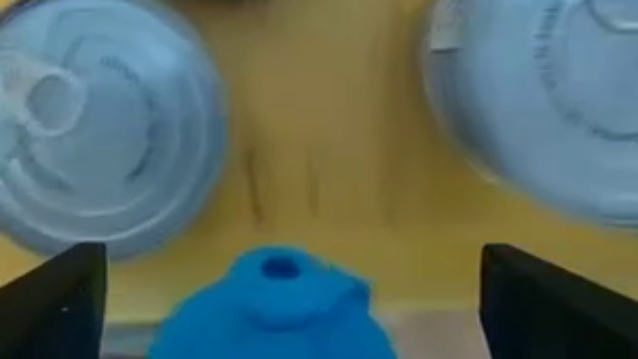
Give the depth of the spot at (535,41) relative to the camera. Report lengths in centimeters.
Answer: around 16.7 centimeters
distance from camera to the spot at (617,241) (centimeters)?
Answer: around 24.1 centimeters
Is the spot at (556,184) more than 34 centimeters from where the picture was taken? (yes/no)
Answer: no
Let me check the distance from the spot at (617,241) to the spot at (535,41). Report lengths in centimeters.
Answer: around 10.3 centimeters
